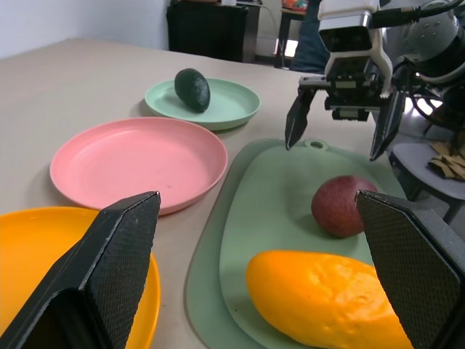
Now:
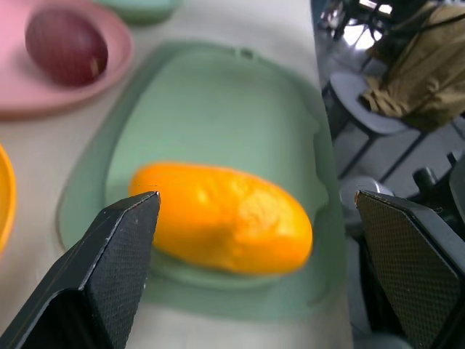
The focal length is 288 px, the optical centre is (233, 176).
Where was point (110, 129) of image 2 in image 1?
[216, 221]
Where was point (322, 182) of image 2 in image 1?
hidden
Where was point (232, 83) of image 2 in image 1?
[309, 173]
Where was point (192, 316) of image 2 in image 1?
out of view
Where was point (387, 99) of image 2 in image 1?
[462, 163]
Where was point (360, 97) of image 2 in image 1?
[430, 163]
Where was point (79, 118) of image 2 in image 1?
[191, 214]
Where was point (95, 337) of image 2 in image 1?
on the gripper
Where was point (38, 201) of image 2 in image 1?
[170, 285]
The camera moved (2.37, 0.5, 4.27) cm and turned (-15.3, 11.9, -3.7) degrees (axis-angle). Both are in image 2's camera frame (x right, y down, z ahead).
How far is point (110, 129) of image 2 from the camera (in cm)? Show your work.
Same point in image 1: (216, 221)
Lens distortion: small
Corrected for the turn = (216, 221) rotated by (15.3, -11.9, 3.7) degrees = (154, 140)
Disparity in x = 154 − 110 = 44 px
Pixels from centre = 154 − 233 = -79 px
Depth = (focal length × move right − pixels from centre × move ahead) ÷ disparity = (288 × 2.37 − (-79) × 4.27) ÷ 44 = (682.56 − (-337.33)) ÷ 44 = 1019.89 ÷ 44 = 23.2 cm
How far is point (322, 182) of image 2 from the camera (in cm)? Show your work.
Same point in image 1: hidden, so can't triangulate
Depth by eye ≈ 25.2 cm
